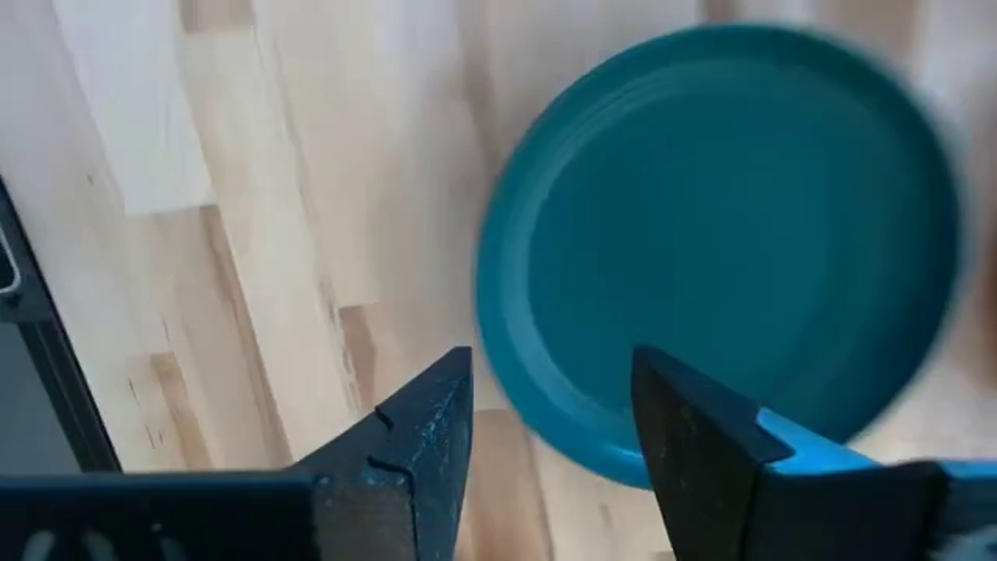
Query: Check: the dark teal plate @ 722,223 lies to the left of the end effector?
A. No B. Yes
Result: A. No
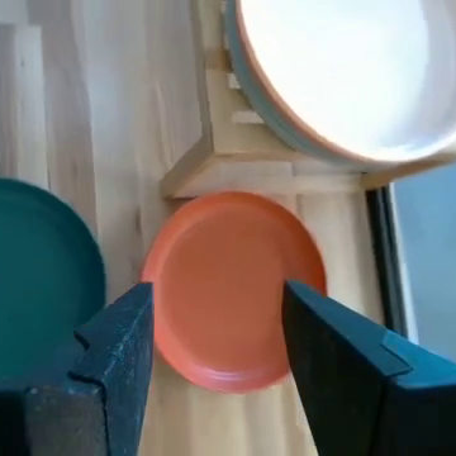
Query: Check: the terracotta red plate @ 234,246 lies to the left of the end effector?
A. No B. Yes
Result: A. No
